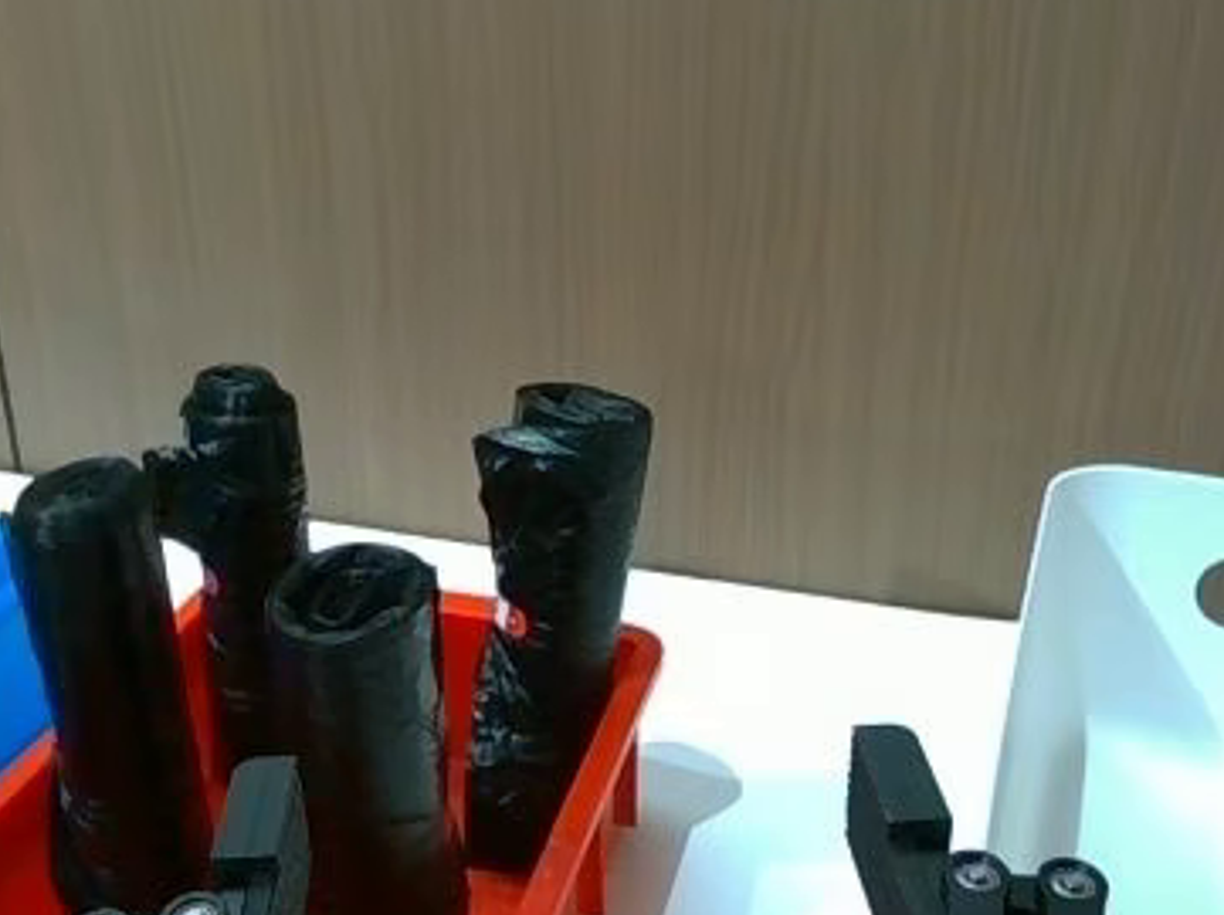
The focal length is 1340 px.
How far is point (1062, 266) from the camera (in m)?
0.552
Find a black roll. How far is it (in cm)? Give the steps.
Position in the image: (127, 821)
Opposite edges: (48, 698), (179, 679)
Span in pixels = √((179 - 48)² + (698 - 679)²) = 132 px
Actual span ≈ 3.7 cm
Depth = focal length · actual span / span in pixels = 1340 · 3.7 / 132 = 37.6 cm
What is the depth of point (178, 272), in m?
0.689
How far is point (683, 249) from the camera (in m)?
0.601
